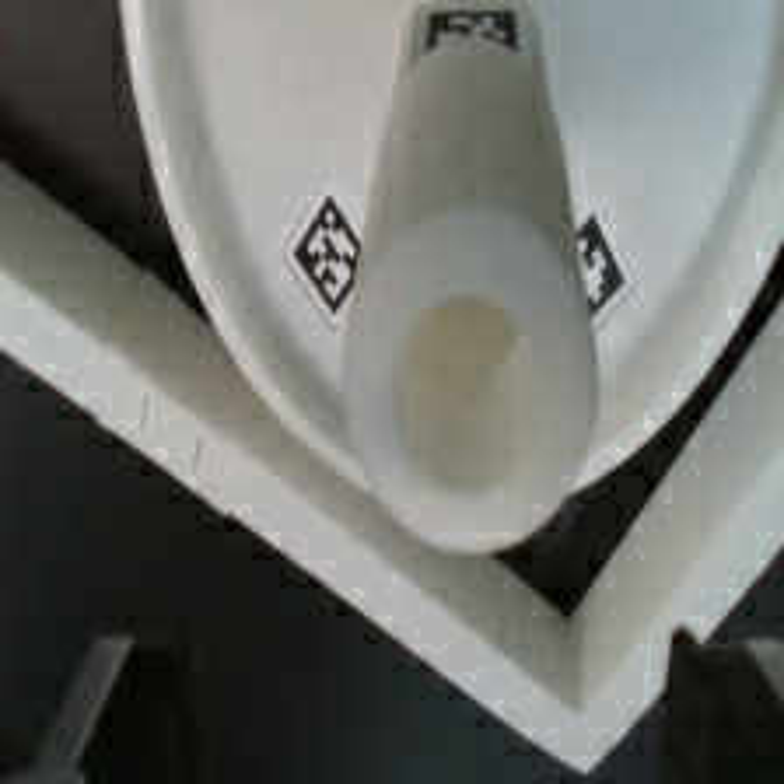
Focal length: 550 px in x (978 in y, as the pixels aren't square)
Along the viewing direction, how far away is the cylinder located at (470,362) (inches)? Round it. About 5 inches.
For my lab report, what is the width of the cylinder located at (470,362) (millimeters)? Probably around 36 millimeters.
